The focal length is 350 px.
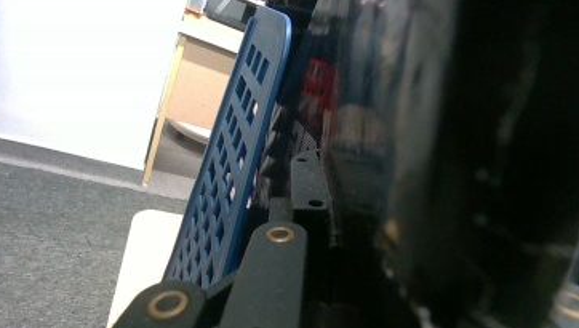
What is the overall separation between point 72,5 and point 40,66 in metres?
0.253

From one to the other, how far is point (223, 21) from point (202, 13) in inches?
7.99

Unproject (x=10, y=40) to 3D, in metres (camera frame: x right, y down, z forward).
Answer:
(-0.958, -0.423, 1.188)

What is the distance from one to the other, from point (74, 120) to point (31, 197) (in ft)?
1.065

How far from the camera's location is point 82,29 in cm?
121.8

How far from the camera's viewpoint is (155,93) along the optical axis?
1.375 m

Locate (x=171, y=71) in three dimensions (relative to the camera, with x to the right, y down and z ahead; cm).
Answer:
(-45.8, -36.2, 135.1)

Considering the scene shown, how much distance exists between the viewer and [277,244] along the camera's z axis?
6.9 cm

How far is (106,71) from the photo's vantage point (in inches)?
51.08

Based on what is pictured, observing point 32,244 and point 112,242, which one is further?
point 112,242

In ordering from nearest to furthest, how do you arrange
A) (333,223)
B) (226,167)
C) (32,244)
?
(333,223), (226,167), (32,244)

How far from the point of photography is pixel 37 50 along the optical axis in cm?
121.8

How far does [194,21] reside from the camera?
1.330 m

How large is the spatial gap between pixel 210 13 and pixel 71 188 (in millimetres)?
915

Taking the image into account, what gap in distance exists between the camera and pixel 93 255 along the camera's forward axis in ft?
3.653

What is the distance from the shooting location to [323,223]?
8.3cm

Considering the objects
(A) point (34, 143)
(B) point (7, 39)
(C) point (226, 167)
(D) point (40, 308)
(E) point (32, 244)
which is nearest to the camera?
(C) point (226, 167)

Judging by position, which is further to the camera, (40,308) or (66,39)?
(66,39)

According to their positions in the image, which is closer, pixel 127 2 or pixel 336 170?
pixel 336 170

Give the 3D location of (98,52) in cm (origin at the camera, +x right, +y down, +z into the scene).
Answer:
(-69.7, -40.9, 126.2)

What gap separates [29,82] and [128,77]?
34.0cm

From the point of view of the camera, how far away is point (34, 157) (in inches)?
54.35

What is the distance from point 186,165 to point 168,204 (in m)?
0.368
